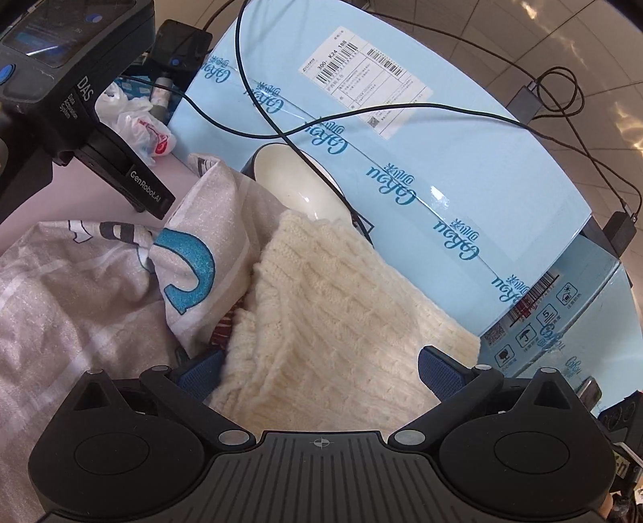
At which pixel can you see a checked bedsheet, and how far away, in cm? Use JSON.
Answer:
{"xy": [72, 305], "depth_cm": 8.8}

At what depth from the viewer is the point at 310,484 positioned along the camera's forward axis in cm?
4.6

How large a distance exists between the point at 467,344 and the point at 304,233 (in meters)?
0.198

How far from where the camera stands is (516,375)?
0.301m

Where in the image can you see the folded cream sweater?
[337,305]

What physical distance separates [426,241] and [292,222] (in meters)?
0.178

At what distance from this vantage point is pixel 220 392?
115 millimetres

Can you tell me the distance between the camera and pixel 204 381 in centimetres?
10.9

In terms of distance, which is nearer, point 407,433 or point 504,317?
point 407,433

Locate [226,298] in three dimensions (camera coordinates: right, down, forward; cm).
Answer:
(-4.4, 1.0, 13.2)

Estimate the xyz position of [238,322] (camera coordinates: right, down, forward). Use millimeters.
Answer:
(-39, 21, 135)

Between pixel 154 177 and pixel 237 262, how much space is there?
8.4 cm

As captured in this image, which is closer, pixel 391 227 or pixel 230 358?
pixel 230 358

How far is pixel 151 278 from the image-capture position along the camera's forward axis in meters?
0.141

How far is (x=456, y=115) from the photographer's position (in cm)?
24.4

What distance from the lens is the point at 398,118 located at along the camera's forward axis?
10.32 inches

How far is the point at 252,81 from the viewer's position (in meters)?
0.285

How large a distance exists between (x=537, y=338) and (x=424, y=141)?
27.2cm
